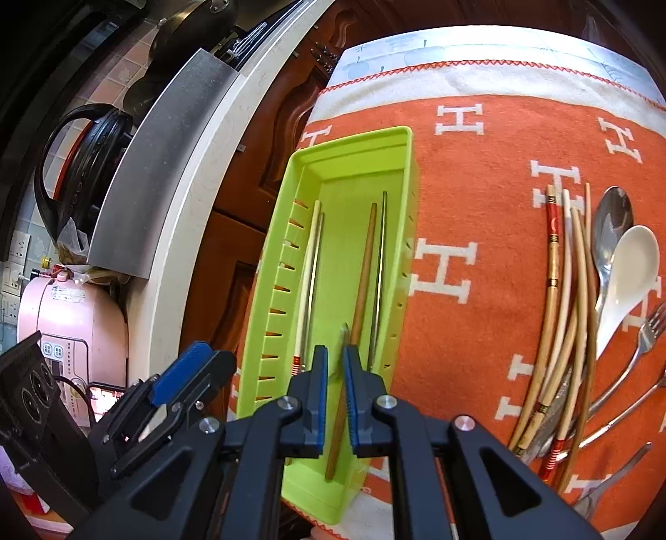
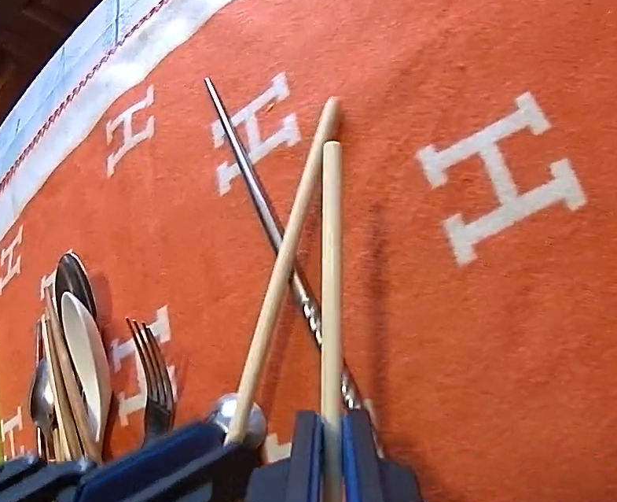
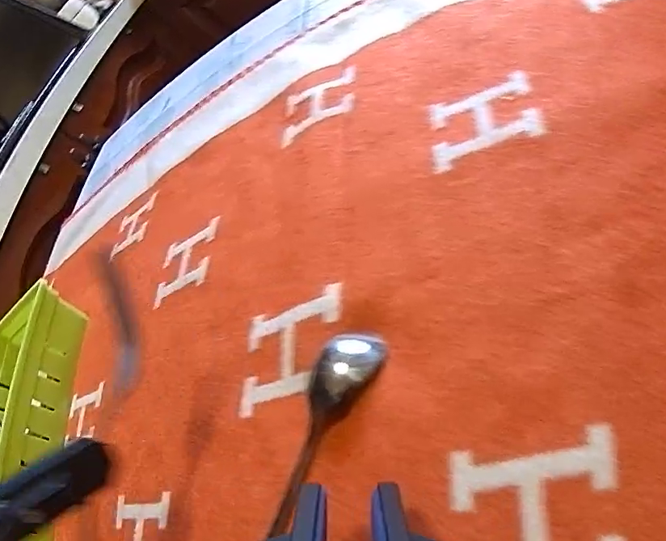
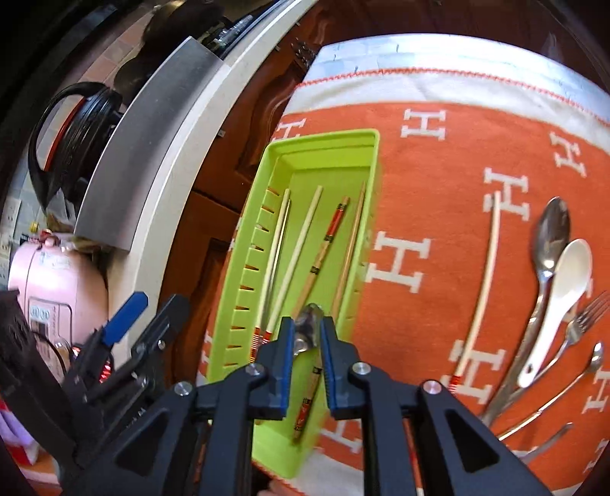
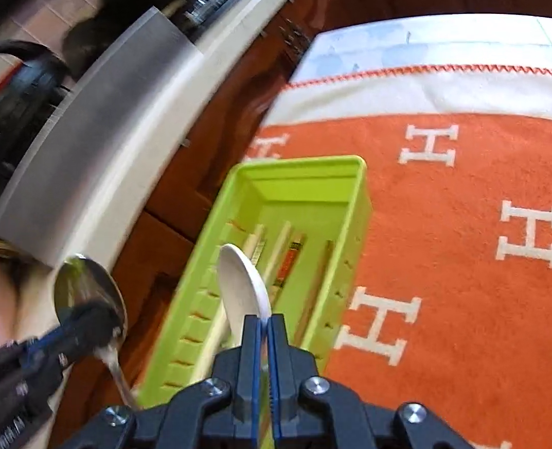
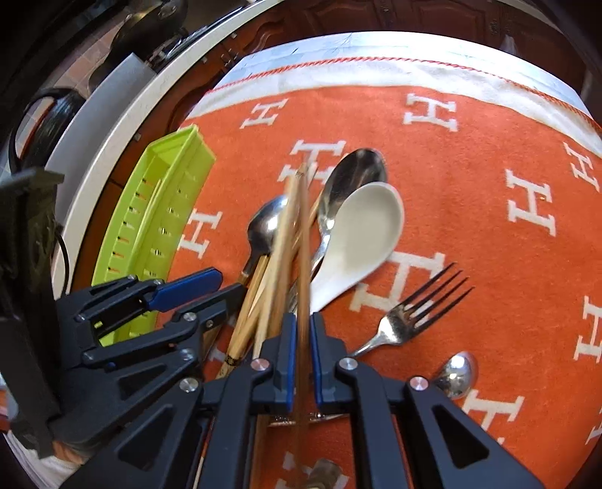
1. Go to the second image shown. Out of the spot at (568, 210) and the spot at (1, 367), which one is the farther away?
spot at (1, 367)
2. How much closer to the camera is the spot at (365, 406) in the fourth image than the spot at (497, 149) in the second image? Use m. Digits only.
0.081
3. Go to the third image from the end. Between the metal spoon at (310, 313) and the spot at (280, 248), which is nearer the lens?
metal spoon at (310, 313)
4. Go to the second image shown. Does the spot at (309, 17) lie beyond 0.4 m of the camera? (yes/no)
No
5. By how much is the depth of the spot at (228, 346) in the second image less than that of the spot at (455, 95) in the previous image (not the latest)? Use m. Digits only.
0.051
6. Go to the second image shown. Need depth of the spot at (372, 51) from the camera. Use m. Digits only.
0.187
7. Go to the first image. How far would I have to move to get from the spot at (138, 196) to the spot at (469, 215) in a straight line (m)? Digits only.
0.344
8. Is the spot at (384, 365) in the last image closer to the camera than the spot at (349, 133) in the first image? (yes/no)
Yes
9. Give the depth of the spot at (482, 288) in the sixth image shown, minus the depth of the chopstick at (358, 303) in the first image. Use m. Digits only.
-0.099
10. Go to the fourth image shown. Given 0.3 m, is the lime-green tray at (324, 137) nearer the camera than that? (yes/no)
Yes
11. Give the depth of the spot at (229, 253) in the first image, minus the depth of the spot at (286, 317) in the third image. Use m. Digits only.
0.120
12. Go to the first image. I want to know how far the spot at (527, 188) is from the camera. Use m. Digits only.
0.139
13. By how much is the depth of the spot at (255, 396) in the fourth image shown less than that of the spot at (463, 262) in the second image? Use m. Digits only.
0.075
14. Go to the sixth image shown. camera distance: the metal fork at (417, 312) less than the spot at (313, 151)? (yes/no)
Yes
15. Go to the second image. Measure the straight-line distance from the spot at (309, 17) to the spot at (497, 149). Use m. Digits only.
0.123
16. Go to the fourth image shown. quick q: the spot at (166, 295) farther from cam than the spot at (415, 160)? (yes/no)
Yes
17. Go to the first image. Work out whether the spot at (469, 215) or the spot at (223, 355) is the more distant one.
spot at (469, 215)
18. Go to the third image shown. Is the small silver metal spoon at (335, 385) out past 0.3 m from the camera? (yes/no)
No
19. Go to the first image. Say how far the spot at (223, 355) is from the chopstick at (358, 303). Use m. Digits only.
0.109
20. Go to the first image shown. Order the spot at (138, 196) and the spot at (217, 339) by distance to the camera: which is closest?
spot at (138, 196)
